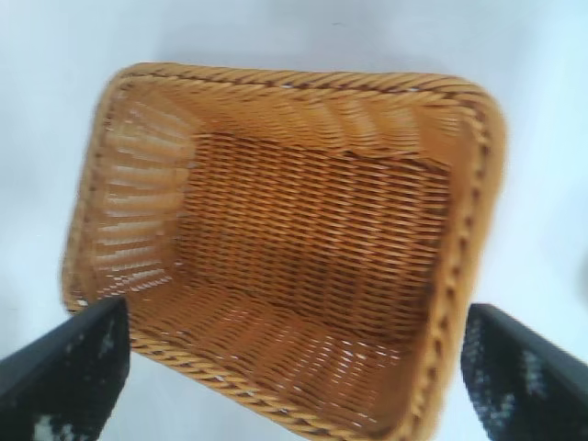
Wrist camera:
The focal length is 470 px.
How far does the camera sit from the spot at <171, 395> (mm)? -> 403 mm
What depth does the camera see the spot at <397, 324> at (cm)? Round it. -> 30 cm
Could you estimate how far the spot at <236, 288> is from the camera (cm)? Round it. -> 37 cm
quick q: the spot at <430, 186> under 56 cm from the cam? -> yes
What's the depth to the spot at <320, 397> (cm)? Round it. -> 26 cm
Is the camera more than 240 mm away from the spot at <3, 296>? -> yes
